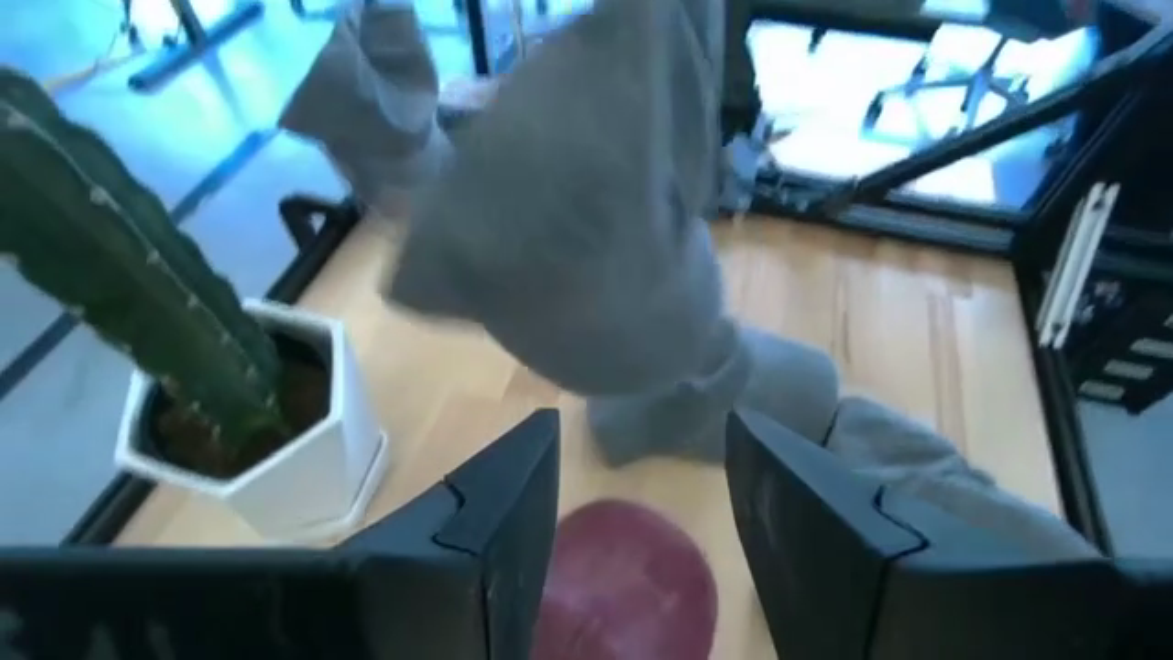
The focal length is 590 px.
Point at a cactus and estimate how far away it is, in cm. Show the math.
Pixel: (96, 244)
Endpoints: (80, 319), (169, 217)
Apparent size = sqrt((169 - 80)^2 + (319 - 217)^2) = 135 px
True size ≈ 5.9 cm
Depth = focal length * true size / apparent size = 590 * 5.9 / 135 = 25.8 cm
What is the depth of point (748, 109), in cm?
62.1
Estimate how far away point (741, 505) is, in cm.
9.7
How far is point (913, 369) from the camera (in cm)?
55.2
